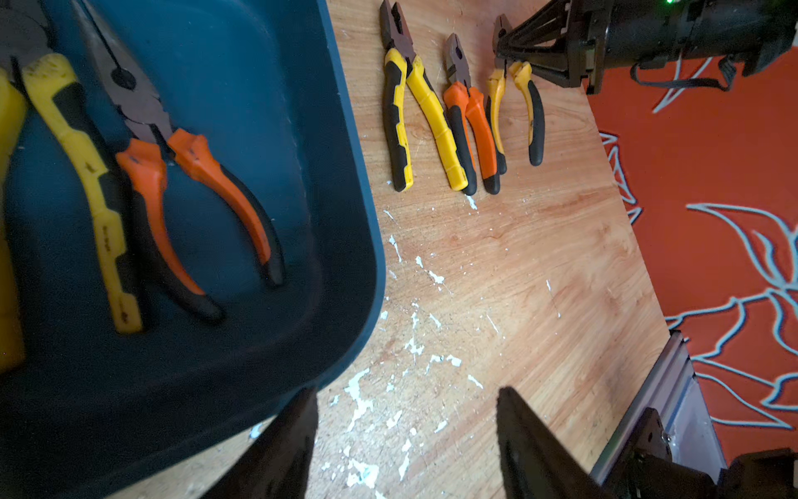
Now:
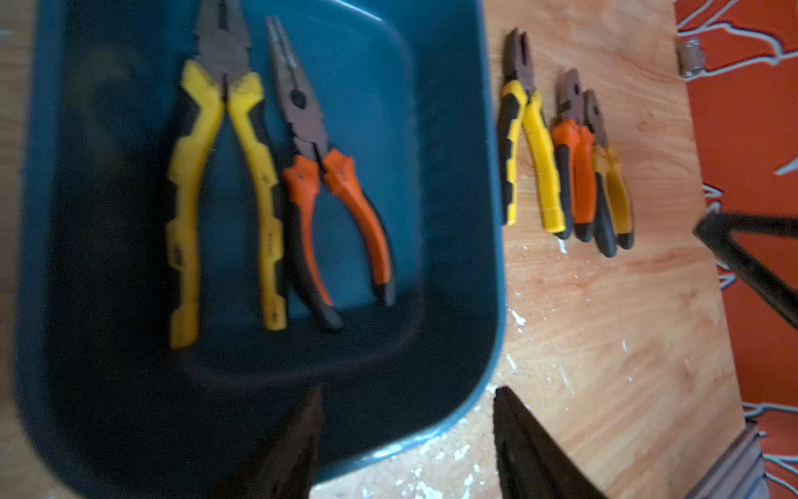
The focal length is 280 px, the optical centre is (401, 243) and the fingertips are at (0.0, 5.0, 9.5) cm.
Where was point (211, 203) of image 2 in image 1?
[26, 207]
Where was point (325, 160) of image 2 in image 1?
[169, 141]
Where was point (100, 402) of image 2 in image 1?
out of view
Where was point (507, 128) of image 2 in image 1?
[392, 95]
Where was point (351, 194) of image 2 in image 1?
[208, 174]
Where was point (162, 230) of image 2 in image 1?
out of view
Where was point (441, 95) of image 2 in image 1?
[300, 61]
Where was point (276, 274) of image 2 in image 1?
[120, 270]
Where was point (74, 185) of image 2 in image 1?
out of view
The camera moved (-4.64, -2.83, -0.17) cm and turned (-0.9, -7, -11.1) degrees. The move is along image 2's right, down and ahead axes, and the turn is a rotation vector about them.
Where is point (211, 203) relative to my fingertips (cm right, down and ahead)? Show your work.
Same point in image 1: (26, 207)
Lens distortion: small
Corrected for the turn = (26, 207) rotated by (0.9, 7, 11.1) degrees = (119, 148)
Parallax in x = 119 - 211 = -92 px
Pixels from centre = 119 - 401 = -282 px
Depth = (focal length * move right - pixels from centre * move ahead) / parallax = (280 * (-4.64) - (-282) * (-0.17)) / (-92) = (-1299.2 - 47.94) / (-92) = -1347.14 / (-92) = 14.6 cm
Right of the camera ~ -9.9 cm
Down from the camera ~ -1.9 cm
From the fingertips = (right, down, depth) - fingertips = (-9.9, -1.9, 14.6) - (0.0, 5.0, 9.5) = (-9.9, -6.9, 5.1) cm
Between the fingers? no
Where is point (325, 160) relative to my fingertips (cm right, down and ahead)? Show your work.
Same point in image 1: (169, 141)
Lens distortion: small
Corrected for the turn = (169, 141) rotated by (0.9, 7, 11.1) degrees = (242, 108)
Parallax in x = 242 - 325 = -83 px
Pixels from centre = 242 - 401 = -159 px
Depth = (focal length * move right - pixels from centre * move ahead) / parallax = (280 * (-4.64) - (-159) * (-0.17)) / (-83) = (-1299.2 - 27.03) / (-83) = -1326.23 / (-83) = 16.0 cm
Right of the camera ~ -4.4 cm
Down from the camera ~ -4.5 cm
From the fingertips = (right, down, depth) - fingertips = (-4.4, -4.5, 16.0) - (0.0, 5.0, 9.5) = (-4.4, -9.5, 6.5) cm
Between the fingers? no
